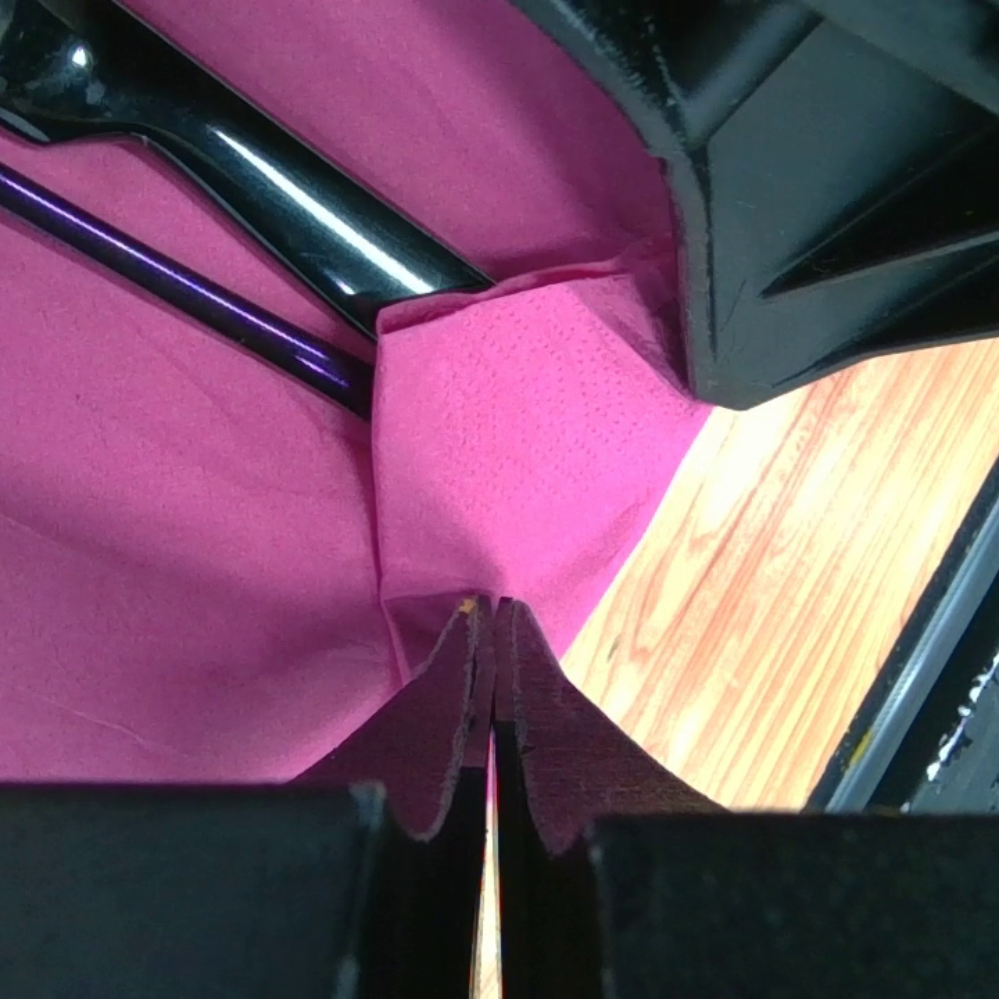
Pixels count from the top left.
Query: What's the left-right separation from the fingertips to the spoon near [15, 199]? Answer in millimetres. Leave out the unit. Positive means right.
Result: -56
Query: Tool tip moves 10 millimeters along its heading. Still short of the knife near [225, 158] afterwards? (Y/N)
Result: Y
Query: Sideways move to line up with the knife near [225, 158], please. Answer in millimetres. Leave out the unit. Positive means right.
Result: -34
Query: How far is the spoon near [15, 199] in front of your fingers, counting only the gripper's forward direction? Answer in millimetres. Leave out the unit.
Result: 13
